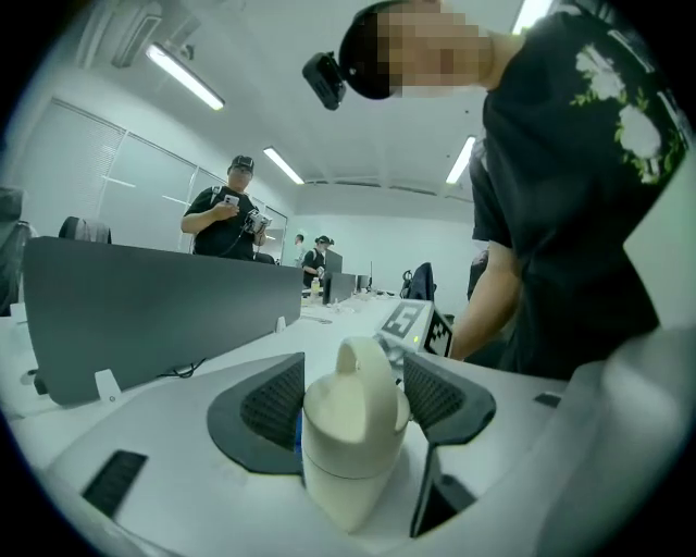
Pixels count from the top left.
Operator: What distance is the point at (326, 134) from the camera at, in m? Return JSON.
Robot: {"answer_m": 2.45}
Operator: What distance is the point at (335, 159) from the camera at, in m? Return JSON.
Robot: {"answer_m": 3.17}
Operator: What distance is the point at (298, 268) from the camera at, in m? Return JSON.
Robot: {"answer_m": 0.68}
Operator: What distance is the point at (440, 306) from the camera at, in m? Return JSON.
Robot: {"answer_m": 3.56}
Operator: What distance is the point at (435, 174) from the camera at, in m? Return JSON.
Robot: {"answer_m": 3.03}
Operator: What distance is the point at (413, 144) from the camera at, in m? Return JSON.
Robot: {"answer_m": 2.35}
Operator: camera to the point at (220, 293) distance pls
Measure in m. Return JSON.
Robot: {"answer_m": 0.33}
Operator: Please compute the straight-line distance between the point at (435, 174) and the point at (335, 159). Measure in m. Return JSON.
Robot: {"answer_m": 2.23}
